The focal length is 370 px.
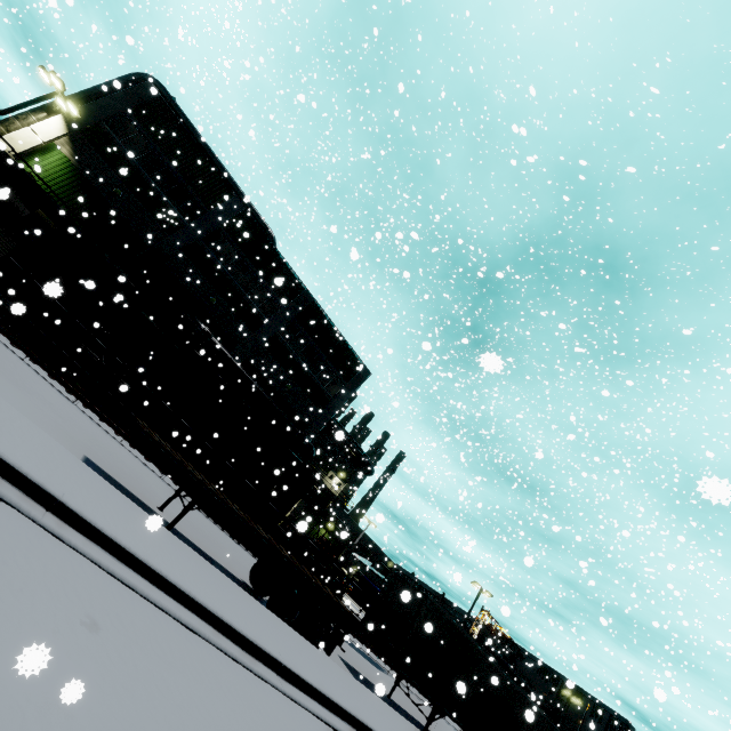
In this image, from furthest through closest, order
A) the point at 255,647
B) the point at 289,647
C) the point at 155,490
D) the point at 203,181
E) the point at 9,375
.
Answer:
the point at 203,181 > the point at 155,490 > the point at 9,375 > the point at 289,647 > the point at 255,647

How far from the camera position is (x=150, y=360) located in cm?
2303

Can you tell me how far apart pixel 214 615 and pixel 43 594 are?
3.27 m

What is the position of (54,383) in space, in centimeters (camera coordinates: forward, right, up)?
(1319, -1123, -64)

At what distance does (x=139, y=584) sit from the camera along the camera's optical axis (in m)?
5.49

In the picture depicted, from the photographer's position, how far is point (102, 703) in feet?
10.5

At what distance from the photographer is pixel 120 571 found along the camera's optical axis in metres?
5.35

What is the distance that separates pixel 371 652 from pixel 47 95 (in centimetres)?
3527

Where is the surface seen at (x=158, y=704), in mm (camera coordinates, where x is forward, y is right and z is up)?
(3752, -2128, -3476)

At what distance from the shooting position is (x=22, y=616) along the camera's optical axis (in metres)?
3.30

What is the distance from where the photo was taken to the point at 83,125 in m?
21.2

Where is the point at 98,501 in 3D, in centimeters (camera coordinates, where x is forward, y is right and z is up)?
(641, -468, -240)

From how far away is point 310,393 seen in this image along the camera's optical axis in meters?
28.6

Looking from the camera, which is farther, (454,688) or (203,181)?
(203,181)

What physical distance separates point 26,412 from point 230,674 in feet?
27.9

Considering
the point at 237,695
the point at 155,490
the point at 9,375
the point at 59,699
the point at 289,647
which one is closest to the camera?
the point at 59,699

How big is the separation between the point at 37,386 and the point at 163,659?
11.1 m

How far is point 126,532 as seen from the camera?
622cm

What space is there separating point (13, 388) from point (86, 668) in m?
10.3

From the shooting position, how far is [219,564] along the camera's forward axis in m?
12.2

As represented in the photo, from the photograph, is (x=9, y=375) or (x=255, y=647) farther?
(x=9, y=375)

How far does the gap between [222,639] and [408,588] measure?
1147 cm

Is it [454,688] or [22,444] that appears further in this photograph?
[454,688]
